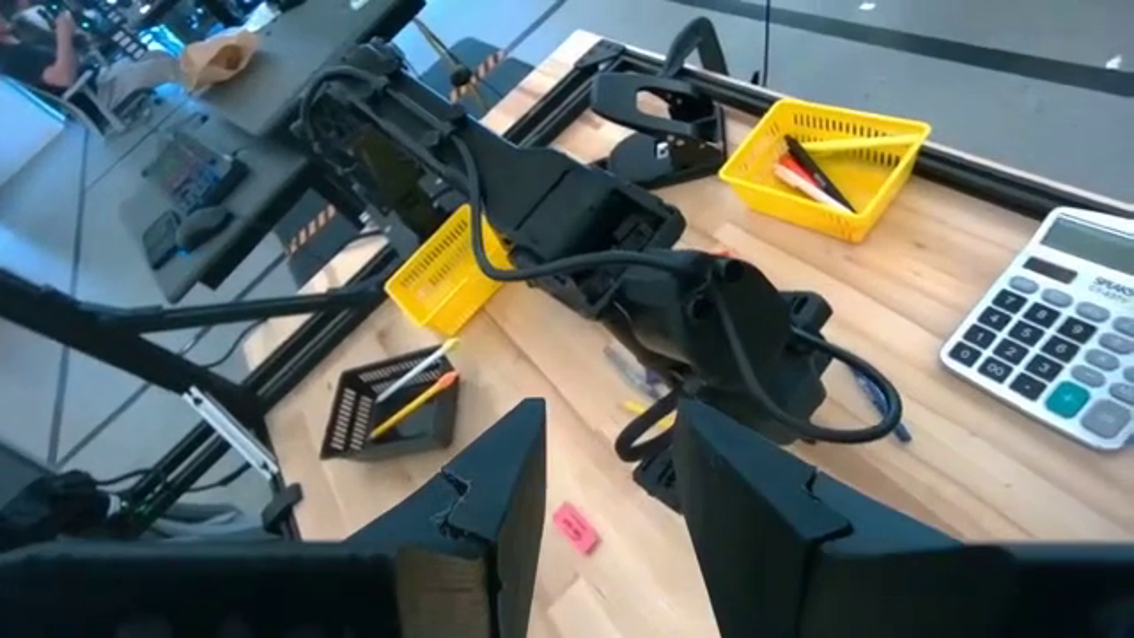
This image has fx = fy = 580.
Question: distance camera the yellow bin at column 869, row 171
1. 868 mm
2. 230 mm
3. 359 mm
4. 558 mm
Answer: 4

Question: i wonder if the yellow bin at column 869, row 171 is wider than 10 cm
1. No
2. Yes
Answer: 2

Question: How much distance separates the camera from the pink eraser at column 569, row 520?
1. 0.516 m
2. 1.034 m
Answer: 1

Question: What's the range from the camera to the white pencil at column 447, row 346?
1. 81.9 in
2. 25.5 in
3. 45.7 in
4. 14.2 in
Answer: 2

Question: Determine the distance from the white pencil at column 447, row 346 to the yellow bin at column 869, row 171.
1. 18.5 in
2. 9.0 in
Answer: 1

